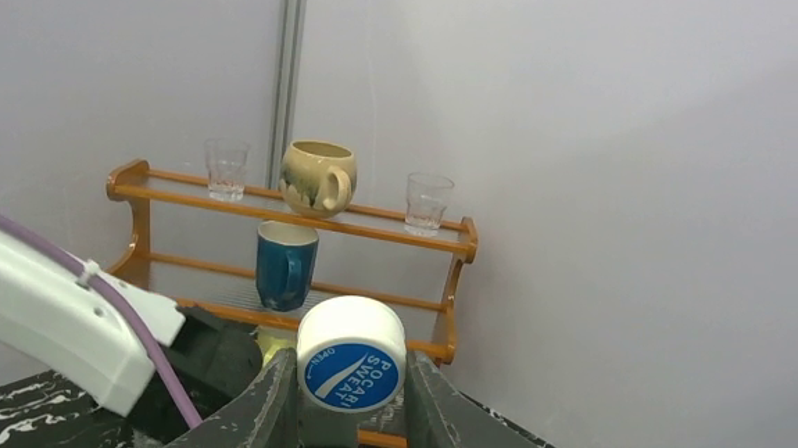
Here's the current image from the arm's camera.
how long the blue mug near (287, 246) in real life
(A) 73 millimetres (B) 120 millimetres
(B)
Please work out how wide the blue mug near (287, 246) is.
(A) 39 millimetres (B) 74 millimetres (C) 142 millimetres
(B)
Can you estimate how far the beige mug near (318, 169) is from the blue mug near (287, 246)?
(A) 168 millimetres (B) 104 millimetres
(B)
